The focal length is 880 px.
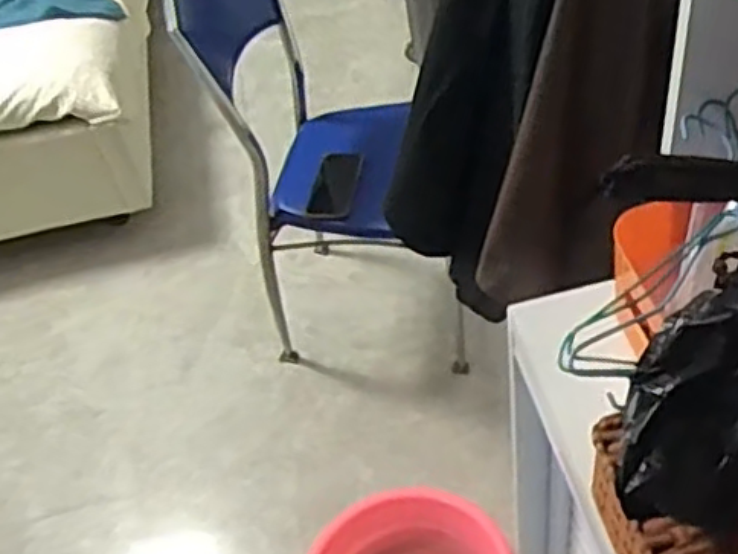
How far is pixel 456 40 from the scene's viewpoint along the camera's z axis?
3.045 feet

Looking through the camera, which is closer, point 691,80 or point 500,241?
point 691,80

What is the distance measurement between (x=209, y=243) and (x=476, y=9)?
1.402 metres

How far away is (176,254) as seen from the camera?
2197 mm

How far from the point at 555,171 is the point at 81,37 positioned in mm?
1470

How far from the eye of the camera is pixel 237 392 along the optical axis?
1833mm

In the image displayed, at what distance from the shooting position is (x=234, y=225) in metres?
2.211

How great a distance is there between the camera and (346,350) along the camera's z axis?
1.970m

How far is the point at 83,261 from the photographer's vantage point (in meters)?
2.192

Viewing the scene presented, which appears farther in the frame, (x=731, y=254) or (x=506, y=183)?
(x=506, y=183)

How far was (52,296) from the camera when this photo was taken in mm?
2157

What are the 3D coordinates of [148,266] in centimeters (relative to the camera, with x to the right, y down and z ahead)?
(-49.8, -2.5, 214.4)

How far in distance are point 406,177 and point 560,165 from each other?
0.203 metres

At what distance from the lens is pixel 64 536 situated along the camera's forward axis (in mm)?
1684

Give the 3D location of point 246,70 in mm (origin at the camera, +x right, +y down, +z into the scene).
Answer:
(-331, -581, 2558)

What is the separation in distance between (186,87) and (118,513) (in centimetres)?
133.7

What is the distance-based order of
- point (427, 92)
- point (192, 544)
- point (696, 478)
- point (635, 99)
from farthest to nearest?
point (192, 544) > point (427, 92) > point (635, 99) > point (696, 478)

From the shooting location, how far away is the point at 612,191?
1.804 feet

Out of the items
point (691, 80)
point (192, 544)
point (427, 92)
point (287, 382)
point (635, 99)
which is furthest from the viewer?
point (287, 382)

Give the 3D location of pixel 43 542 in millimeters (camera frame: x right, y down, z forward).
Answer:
(-571, 476, 1679)

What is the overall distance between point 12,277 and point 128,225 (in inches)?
10.99

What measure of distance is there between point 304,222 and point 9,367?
766 millimetres

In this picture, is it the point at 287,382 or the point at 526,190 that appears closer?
the point at 526,190
